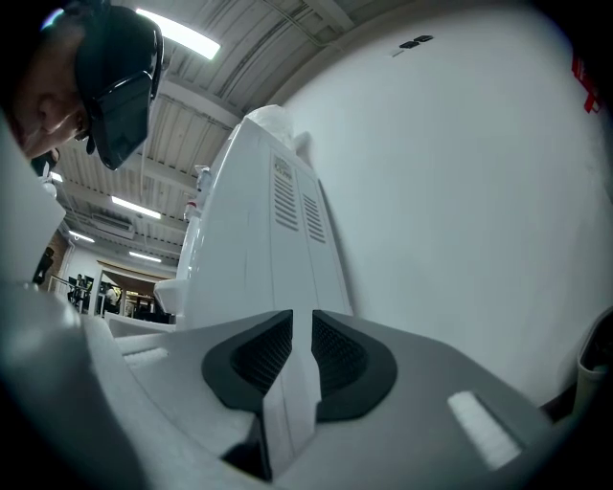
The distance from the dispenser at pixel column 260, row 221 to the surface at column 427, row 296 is 26.7 cm.
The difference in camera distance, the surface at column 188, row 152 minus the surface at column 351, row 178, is 148.8 cm.
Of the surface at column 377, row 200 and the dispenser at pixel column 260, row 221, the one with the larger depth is the surface at column 377, row 200.
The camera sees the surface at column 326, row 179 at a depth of 40.7 cm.
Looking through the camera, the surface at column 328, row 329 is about 8.5 cm away.
